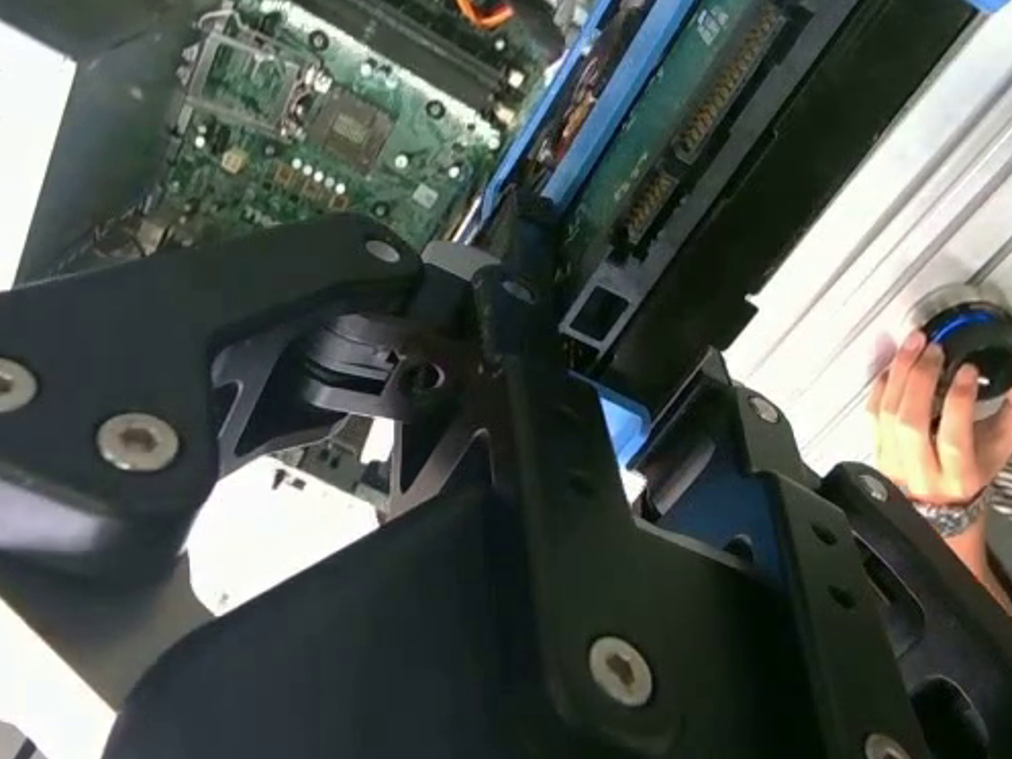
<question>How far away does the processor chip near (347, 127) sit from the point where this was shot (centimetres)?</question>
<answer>48.0</answer>
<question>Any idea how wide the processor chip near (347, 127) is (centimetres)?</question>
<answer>4.2</answer>
